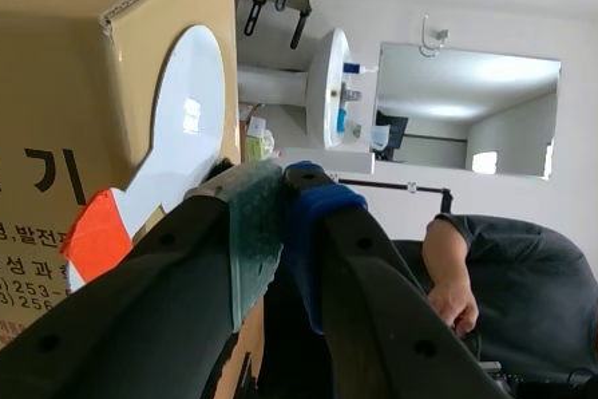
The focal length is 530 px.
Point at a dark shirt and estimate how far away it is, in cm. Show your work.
Position in the image: (538, 292)
Endpoints: (512, 219), (558, 380)
Size in pixels = √((558 − 512)² + (380 − 219)²) = 167 px
Actual size ≈ 33.8 cm
Distance = focal length × actual size ÷ size in pixels = 530 × 33.8 ÷ 167 = 107.3 cm
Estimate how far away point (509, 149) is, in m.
2.686
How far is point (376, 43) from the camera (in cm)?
262.8
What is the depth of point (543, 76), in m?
2.603
